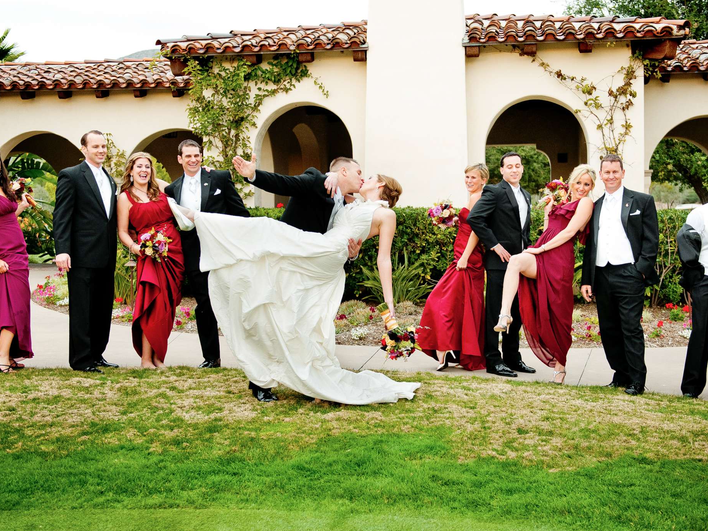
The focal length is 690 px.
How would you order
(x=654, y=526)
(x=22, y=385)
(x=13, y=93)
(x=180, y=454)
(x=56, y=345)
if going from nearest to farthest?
1. (x=654, y=526)
2. (x=180, y=454)
3. (x=22, y=385)
4. (x=56, y=345)
5. (x=13, y=93)

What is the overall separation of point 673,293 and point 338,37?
719cm

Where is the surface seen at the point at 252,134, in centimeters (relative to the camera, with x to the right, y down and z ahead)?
(-198, -257, 1336)

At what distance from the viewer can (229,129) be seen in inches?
523

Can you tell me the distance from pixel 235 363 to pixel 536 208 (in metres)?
6.49

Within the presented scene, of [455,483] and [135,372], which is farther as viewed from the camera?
[135,372]

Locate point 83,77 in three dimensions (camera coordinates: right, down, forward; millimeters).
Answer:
(-5653, -3927, 14241)

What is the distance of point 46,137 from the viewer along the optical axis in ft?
60.8

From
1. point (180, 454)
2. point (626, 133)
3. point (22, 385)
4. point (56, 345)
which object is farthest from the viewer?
point (626, 133)

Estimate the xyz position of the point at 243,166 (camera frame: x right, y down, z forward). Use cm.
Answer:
(-77, -70, 479)

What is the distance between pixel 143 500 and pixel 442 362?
3.94 meters

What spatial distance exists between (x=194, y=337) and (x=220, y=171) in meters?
2.65

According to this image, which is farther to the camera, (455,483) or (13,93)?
(13,93)

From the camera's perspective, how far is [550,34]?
11958mm

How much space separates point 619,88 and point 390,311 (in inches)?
350

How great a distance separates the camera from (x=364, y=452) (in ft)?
14.1

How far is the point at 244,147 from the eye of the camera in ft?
43.8

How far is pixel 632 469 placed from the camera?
4075mm

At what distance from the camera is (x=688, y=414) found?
5.22 metres

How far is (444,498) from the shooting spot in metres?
3.66

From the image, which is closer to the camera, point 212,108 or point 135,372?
point 135,372

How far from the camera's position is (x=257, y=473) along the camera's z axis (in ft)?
13.0

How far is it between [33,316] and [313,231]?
19.5 ft
